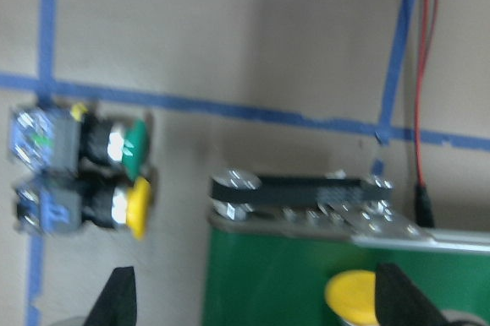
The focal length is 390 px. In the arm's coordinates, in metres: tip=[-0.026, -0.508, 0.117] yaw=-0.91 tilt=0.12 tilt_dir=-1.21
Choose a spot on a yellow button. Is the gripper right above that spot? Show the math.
Yellow button: at (349, 291)
Going straight down, the gripper lands at: (233, 225)
Offset right in the image ≈ 0.064 m
Offset up in the image ≈ -0.041 m
Image right, in the arm's axes = (cos(yaw), sin(yaw)) = (cos(-0.91), sin(-0.91)) = (0.614, -0.790)
Image up, in the arm's axes = (-sin(yaw), cos(yaw)) = (0.790, 0.614)
Move = offset right · image right + offset up · image up = 0.064 · (0.614, -0.790) + (-0.041) · (0.790, 0.614) = (0.007, -0.076) m
Target = tip + move = (-0.026, -0.508) + (0.007, -0.076) = (-0.019, -0.584) m
Length of the move = √(0.007² + (-0.076)²) = 0.076 m
Lined up (within 0.02 m)? 0.076 ≥ 0.02, so no
